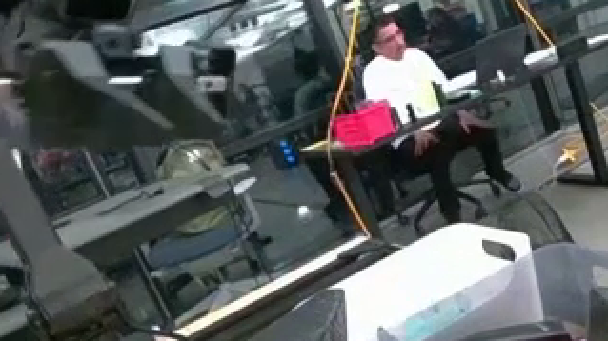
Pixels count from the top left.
Could you check which is nearer to the camera, the spot at 586,113 or the spot at 344,140?
a) the spot at 586,113
b) the spot at 344,140
=> b
Please tell me the depth of the spot at 138,136 as seen from the camera.
a) 0.35m
b) 0.24m
=> a
The spot at 509,180 and the spot at 586,113: distance?
a) 6.04m
b) 1.32m
c) 0.62m
d) 2.83m
=> c
Estimate the camera's range to the spot at 515,12.
a) 7.17m
b) 11.45m
c) 4.49m
d) 2.81m
=> c
Estimate how far from the lens the spot at 67,113 is.
a) 0.36m
b) 0.68m
=> a
how far away is the spot at 509,180 from the camera in this shot
a) 17.42m
b) 1.66m
c) 3.63m
d) 7.95m
=> c
What's the depth to the spot at 397,132?
a) 5.40m
b) 2.56m
=> b
